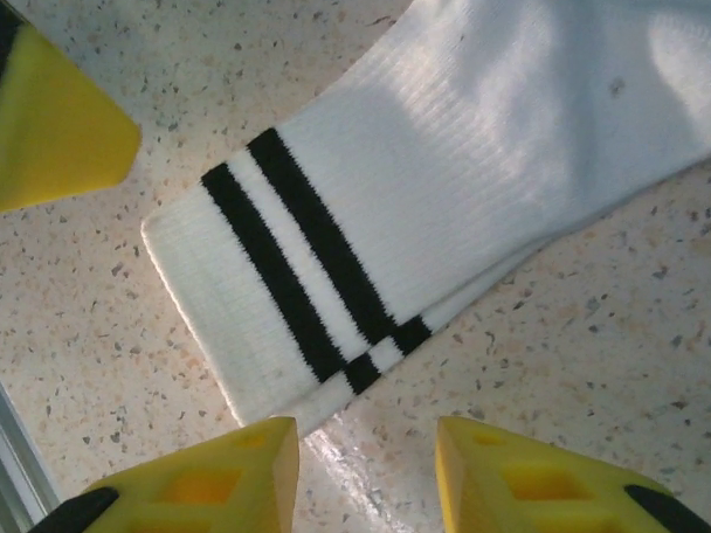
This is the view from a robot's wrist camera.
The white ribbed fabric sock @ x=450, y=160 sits 0.13 m from the camera.
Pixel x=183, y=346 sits 0.15 m from the camera.
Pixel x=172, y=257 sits 0.15 m from the camera.
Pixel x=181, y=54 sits 0.16 m from the camera.
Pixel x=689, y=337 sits 0.11 m from the camera.
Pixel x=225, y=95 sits 0.15 m from the camera.
